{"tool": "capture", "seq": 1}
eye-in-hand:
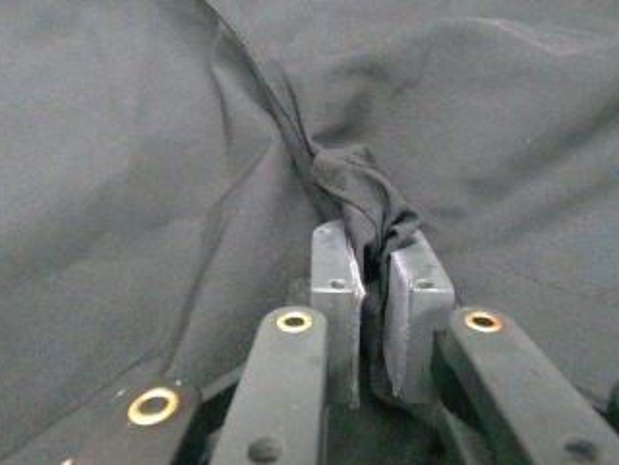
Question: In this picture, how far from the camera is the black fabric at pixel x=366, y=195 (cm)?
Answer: 10.2 centimeters.

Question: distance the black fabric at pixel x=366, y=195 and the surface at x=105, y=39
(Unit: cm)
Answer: 13.6 centimeters.

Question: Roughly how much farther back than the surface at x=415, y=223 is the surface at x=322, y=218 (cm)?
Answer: 2.7 centimeters.

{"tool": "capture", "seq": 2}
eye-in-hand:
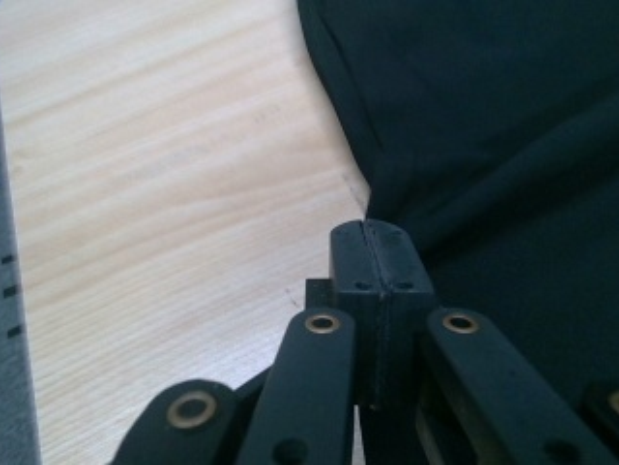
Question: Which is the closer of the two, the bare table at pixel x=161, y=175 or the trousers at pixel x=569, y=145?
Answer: The trousers.

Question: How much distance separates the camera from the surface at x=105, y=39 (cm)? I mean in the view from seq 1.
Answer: 17.0 centimeters.

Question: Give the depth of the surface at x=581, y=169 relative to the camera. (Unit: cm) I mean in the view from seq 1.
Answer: 13.1 centimeters.

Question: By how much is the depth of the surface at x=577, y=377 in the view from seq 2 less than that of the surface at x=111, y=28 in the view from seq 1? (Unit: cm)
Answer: 4.8 centimeters.

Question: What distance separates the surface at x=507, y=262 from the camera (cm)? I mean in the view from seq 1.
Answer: 11.2 centimeters.

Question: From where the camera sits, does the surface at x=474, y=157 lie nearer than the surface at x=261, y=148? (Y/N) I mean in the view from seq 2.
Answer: Y.

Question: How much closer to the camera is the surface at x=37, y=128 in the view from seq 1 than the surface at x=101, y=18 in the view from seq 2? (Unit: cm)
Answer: 12.3 centimeters.

